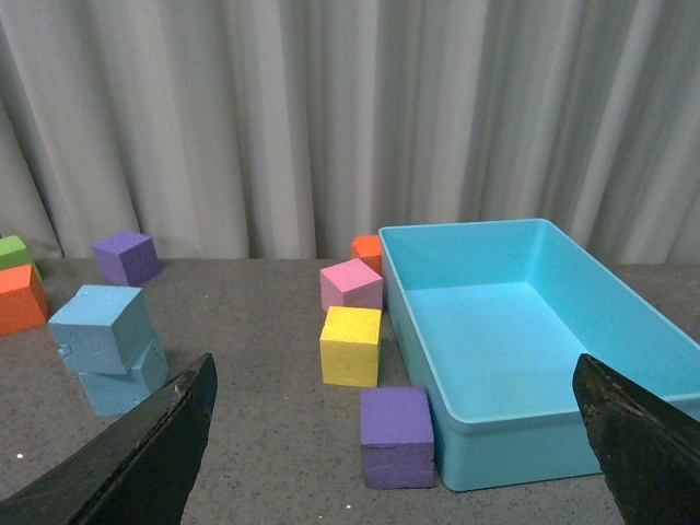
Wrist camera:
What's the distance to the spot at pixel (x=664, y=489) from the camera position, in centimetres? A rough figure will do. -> 7 cm
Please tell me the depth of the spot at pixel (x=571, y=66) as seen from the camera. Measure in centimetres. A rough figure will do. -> 58 cm
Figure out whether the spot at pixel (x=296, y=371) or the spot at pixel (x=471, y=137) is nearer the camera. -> The spot at pixel (x=296, y=371)
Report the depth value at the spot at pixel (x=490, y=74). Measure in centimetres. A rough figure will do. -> 61 cm
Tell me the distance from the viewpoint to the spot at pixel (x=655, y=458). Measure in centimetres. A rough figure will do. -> 8 cm
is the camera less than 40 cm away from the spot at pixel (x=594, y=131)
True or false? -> False
